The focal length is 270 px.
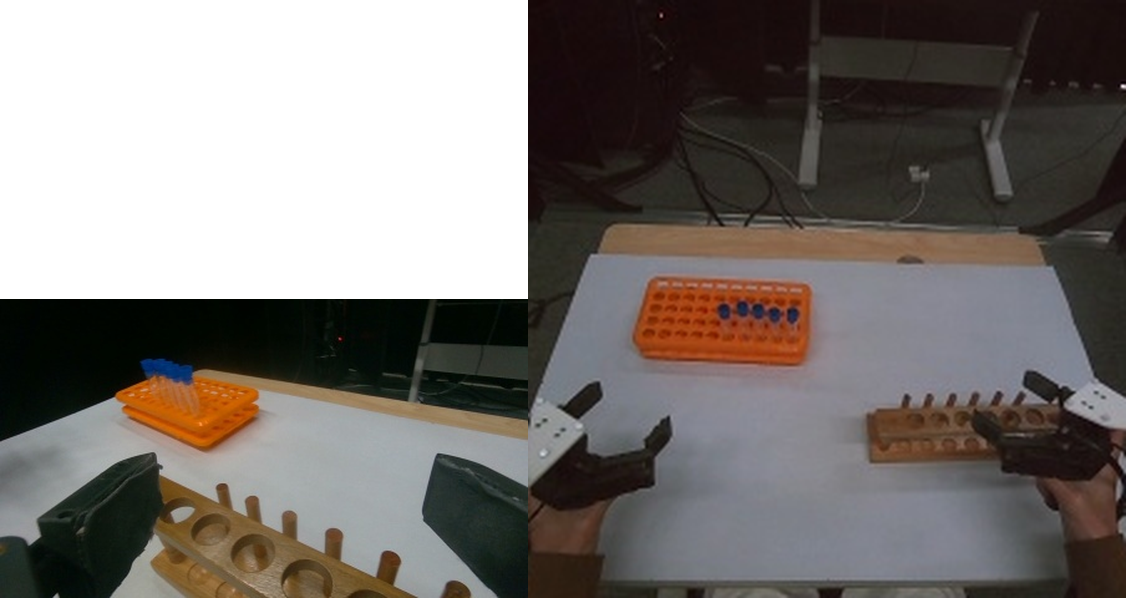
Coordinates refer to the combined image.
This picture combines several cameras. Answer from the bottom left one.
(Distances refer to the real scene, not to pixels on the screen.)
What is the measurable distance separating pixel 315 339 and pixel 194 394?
56.07 inches

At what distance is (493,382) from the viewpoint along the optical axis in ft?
5.619

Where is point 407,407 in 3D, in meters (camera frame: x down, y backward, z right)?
(-0.069, -0.457, 0.246)

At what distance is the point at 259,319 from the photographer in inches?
59.15

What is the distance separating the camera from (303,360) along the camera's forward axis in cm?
157.6

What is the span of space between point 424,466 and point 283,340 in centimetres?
138.2

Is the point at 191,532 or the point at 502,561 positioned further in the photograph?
the point at 191,532

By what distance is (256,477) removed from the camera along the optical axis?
320 millimetres

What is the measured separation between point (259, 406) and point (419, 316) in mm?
1841

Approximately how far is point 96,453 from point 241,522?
0.345 metres

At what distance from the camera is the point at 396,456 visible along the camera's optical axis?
322mm

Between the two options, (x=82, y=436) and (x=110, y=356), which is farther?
(x=110, y=356)

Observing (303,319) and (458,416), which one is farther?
(303,319)

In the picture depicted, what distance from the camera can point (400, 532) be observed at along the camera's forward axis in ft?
0.777

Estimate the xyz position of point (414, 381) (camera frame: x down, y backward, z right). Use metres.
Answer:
(-0.384, -1.538, 0.865)

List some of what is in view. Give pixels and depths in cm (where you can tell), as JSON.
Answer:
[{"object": "wooden rack", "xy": [262, 548]}, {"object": "orange tube rack", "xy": [190, 407], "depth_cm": 36.0}]

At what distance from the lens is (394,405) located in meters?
0.467

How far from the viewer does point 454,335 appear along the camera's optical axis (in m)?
1.537
